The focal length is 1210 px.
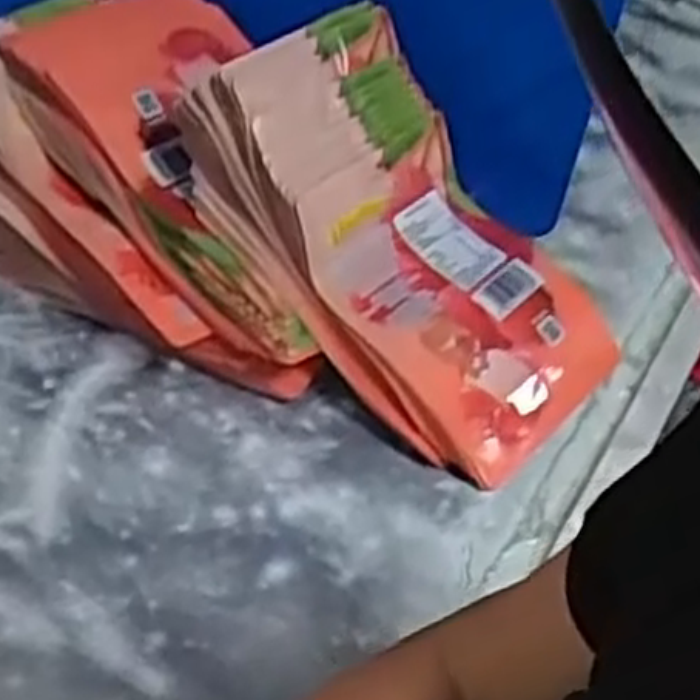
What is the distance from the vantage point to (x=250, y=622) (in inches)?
25.21

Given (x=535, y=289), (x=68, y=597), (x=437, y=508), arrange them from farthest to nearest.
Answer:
(x=535, y=289)
(x=437, y=508)
(x=68, y=597)

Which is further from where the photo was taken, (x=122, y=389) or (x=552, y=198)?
(x=552, y=198)

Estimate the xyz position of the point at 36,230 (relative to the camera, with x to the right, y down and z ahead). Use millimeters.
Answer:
(-198, -75, 771)

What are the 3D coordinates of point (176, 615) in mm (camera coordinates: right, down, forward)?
(-92, 142, 642)

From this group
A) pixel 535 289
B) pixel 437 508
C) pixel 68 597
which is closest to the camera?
pixel 68 597

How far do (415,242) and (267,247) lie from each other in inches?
4.51

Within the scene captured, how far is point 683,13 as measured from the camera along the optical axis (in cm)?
116.6

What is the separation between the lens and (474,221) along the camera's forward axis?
0.828 m

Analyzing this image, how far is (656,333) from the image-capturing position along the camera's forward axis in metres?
0.829

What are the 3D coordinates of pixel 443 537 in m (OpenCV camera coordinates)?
(0.054, 0.108, 0.695)

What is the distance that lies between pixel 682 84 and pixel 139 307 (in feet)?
1.761

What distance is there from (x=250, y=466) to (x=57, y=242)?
19.3 centimetres

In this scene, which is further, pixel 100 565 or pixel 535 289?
pixel 535 289

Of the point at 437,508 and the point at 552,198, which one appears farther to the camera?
the point at 552,198

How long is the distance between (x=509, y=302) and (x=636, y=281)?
14.2 centimetres

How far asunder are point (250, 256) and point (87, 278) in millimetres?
120

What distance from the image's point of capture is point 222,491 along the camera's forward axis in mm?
706

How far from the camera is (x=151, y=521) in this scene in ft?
2.245

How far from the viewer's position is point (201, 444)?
0.731 meters

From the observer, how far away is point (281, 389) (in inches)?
29.64

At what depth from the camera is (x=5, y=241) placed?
2.586 ft

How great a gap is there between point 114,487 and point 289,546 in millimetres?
106
